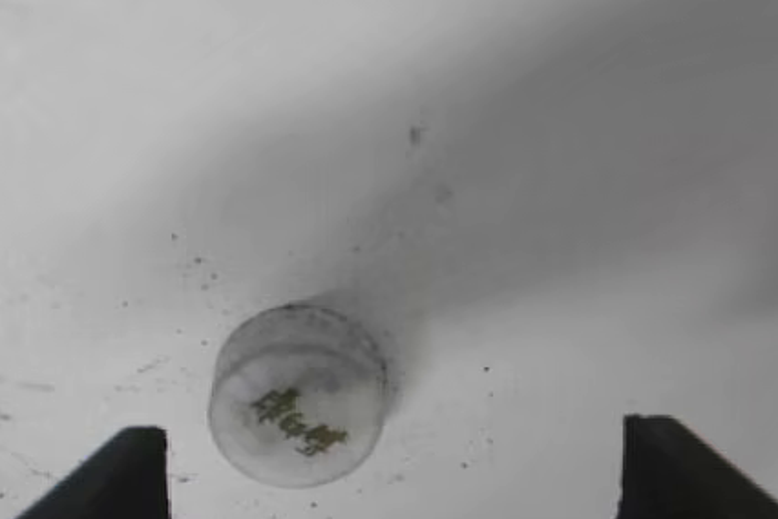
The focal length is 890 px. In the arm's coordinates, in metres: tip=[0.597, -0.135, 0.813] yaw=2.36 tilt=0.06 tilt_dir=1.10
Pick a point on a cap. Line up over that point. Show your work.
Cap: at (298, 395)
Going straight down, the gripper lands at: (394, 371)
Gap right in the image ~ -0.016 m
Gap up in the image ~ 0.000 m
Image right, in the arm's axes = (cos(yaw), sin(yaw)) = (cos(2.36), sin(2.36)) = (-0.710, 0.704)
Image up, in the arm's axes = (-sin(yaw), cos(yaw)) = (-0.704, -0.710)
Move = gap right * image right + gap up * image up = -0.016 * (-0.710, 0.704) + 0.000 * (-0.704, -0.710) = (0.011, -0.011) m
New position = tip + move = (0.597, -0.135) + (0.011, -0.011) = (0.608, -0.146) m
Length of the move = sqrt(0.011**2 + (-0.011)**2) = 0.016 m
Lined up before moving (within 0.02 m)? 0.016 < 0.02, so yes
